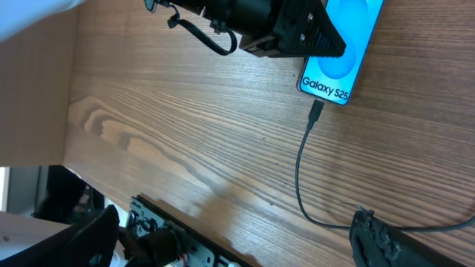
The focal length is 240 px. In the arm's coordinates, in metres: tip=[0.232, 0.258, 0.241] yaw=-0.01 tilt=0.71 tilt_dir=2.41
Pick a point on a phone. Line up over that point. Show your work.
Phone: at (329, 76)
Going straight down, the gripper lands at: (341, 163)
Gap right in the picture ≈ -0.008 m
Gap up in the picture ≈ 0.105 m
Picture right, in the arm's axes = (cos(yaw), sin(yaw)) = (cos(-0.01), sin(-0.01)) = (1.000, -0.010)
Picture up, in the arm's axes = (-sin(yaw), cos(yaw)) = (0.010, 1.000)
Move = gap right · picture right + gap up · picture up = -0.008 · (1.000, -0.010) + 0.105 · (0.010, 1.000) = (-0.007, 0.105) m
New position = tip + move = (0.232, 0.258) + (-0.007, 0.105) = (0.225, 0.363) m
Distance to move = √((-0.007)² + 0.105²) = 0.105 m
Lined up before the move (within 0.02 m)? 0.105 ≥ 0.02, so no
